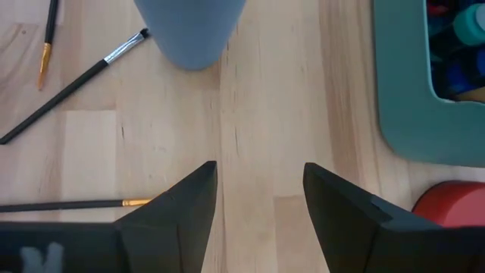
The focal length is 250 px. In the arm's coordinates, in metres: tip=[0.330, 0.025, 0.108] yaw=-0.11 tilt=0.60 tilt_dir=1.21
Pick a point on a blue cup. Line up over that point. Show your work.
Blue cup: at (191, 25)
Where the gripper would land: (230, 186)
Error right in the picture ≈ -0.037 m
Error up in the picture ≈ 0.089 m
Picture right, in the arm's axes = (cos(yaw), sin(yaw)) = (cos(-0.11), sin(-0.11)) = (0.994, -0.110)
Picture up, in the arm's axes = (-sin(yaw), cos(yaw)) = (0.110, 0.994)
Move = error right × picture right + error up × picture up = -0.037 × (0.994, -0.110) + 0.089 × (0.110, 0.994) = (-0.027, 0.093) m
Goal = tip + move = (0.330, 0.025) + (-0.027, 0.093) = (0.303, 0.118) m
Length of the move = √((-0.027)² + 0.093²) = 0.097 m
Already lined up (within 0.02 m)? 0.097 ≥ 0.02, so no
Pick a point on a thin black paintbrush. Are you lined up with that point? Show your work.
Thin black paintbrush: at (142, 35)
Where the gripper would land: (230, 186)
Error right in the picture ≈ -0.087 m
Error up in the picture ≈ 0.136 m
Picture right, in the arm's axes = (cos(yaw), sin(yaw)) = (cos(-0.11), sin(-0.11)) = (0.994, -0.110)
Picture up, in the arm's axes = (-sin(yaw), cos(yaw)) = (0.110, 0.994)
Move = error right × picture right + error up × picture up = -0.087 × (0.994, -0.110) + 0.136 × (0.110, 0.994) = (-0.072, 0.145) m
Goal = tip + move = (0.330, 0.025) + (-0.072, 0.145) = (0.258, 0.170) m
Length of the move = √((-0.072)² + 0.145²) = 0.162 m
Lined up (within 0.02 m)? 0.162 ≥ 0.02, so no
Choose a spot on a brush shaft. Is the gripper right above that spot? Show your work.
Brush shaft: at (49, 21)
Where the gripper would land: (230, 186)
Error right in the picture ≈ -0.165 m
Error up in the picture ≈ 0.141 m
Picture right, in the arm's axes = (cos(yaw), sin(yaw)) = (cos(-0.11), sin(-0.11)) = (0.994, -0.110)
Picture up, in the arm's axes = (-sin(yaw), cos(yaw)) = (0.110, 0.994)
Move = error right × picture right + error up × picture up = -0.165 × (0.994, -0.110) + 0.141 × (0.110, 0.994) = (-0.149, 0.158) m
Goal = tip + move = (0.330, 0.025) + (-0.149, 0.158) = (0.181, 0.183) m
Length of the move = √((-0.149)² + 0.158²) = 0.217 m
Lined up (within 0.02 m)? 0.217 ≥ 0.02, so no
